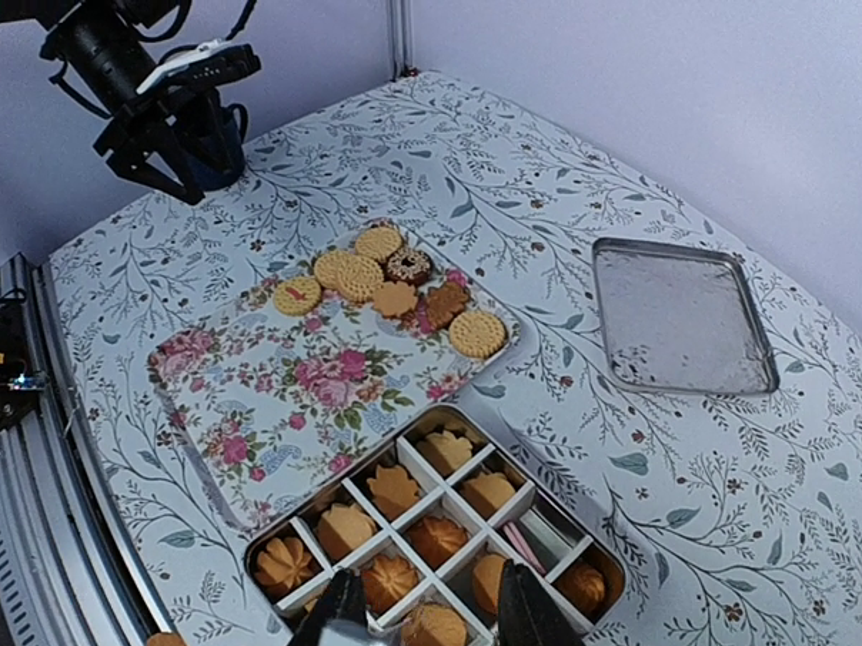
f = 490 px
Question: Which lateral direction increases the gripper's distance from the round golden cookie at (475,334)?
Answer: Left.

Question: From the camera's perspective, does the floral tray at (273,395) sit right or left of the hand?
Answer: Left.

